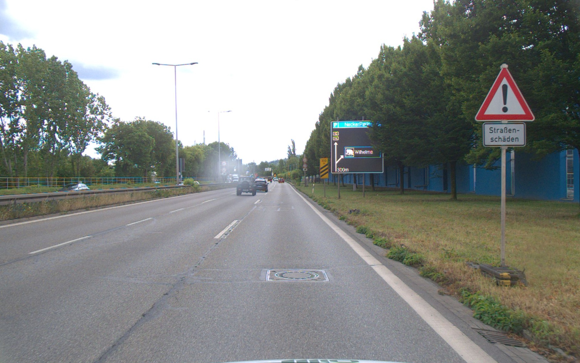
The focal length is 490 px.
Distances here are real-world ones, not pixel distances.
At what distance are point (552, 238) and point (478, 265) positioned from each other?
4288mm

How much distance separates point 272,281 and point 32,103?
199ft

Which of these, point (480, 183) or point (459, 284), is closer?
point (459, 284)

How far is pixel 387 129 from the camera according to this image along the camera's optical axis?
27818 millimetres

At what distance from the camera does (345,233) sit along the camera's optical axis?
45.8 feet

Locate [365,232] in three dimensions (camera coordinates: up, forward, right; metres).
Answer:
(-1.52, 14.54, 2.11)

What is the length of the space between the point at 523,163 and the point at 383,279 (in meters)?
26.9

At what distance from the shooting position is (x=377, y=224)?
50.5ft

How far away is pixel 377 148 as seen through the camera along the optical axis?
30.9 meters

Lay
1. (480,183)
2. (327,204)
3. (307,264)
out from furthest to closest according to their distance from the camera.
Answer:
(480,183), (327,204), (307,264)

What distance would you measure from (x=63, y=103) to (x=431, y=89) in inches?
1971

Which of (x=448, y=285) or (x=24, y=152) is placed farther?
(x=24, y=152)

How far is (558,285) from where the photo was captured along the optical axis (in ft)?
21.1

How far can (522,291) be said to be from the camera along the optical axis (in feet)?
19.8

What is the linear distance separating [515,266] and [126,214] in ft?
54.5

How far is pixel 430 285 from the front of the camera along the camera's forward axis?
23.8 feet

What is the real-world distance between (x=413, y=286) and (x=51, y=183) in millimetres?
69463

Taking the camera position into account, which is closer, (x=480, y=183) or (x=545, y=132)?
(x=545, y=132)

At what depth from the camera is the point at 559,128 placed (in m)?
15.8

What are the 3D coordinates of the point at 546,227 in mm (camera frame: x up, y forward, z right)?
(-1206, 12601, 6511)

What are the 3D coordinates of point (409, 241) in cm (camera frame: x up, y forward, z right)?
(-134, 1094, 257)

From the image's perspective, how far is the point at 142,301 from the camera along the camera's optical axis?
241 inches

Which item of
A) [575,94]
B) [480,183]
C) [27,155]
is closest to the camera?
[575,94]
